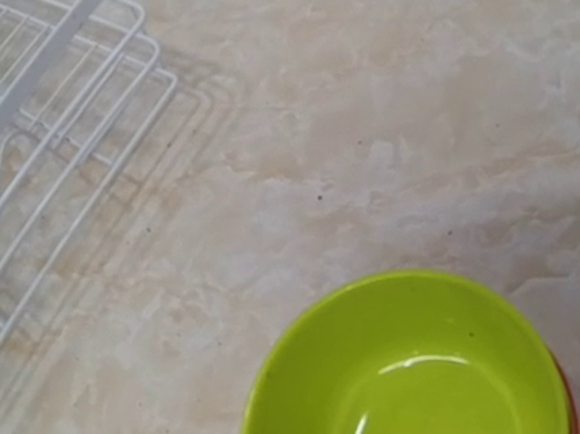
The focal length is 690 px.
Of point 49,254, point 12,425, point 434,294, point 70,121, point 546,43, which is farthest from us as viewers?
point 70,121

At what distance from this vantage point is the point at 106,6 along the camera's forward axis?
1.595ft

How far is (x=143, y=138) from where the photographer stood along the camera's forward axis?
1.352ft

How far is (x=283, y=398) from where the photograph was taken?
246mm

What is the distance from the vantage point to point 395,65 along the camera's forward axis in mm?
365

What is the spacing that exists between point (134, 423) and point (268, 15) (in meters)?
0.250

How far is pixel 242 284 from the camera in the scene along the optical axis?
343 mm

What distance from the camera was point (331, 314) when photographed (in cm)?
24.5

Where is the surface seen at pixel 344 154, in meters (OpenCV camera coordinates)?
(0.028, -0.032, 0.353)

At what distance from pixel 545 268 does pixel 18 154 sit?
1.131ft

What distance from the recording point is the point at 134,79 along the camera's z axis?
17.29 inches

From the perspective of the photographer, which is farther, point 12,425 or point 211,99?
point 211,99

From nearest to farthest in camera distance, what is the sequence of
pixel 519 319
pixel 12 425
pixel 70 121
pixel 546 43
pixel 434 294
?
pixel 519 319, pixel 434 294, pixel 546 43, pixel 12 425, pixel 70 121

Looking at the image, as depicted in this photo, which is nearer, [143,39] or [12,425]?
[12,425]

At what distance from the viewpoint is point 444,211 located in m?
0.318

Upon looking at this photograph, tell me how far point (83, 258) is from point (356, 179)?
0.165 metres

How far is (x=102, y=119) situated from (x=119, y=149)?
0.106 feet

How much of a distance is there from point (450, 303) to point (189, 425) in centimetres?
15.3

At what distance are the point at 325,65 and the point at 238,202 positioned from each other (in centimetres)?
9.2

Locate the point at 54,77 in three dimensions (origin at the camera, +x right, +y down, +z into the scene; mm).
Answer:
(-167, -98, 473)

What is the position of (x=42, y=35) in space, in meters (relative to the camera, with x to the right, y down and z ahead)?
(-0.188, -0.137, 0.502)

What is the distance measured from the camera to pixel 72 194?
41.7 centimetres
